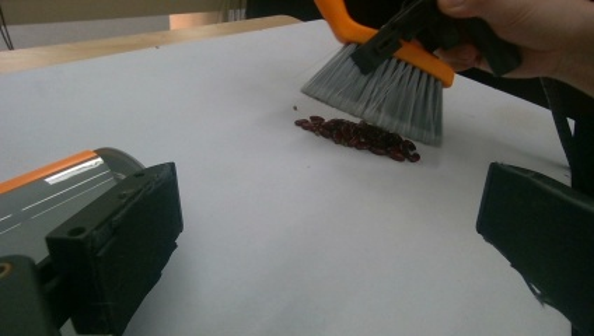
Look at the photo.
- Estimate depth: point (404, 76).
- 27.7 centimetres
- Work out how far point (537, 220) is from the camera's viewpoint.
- 7.3 centimetres
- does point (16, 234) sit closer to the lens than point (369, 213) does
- Yes
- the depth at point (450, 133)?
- 37.4 centimetres
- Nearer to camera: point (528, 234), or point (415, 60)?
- Point (528, 234)
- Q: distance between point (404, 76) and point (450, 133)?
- 14.0 centimetres
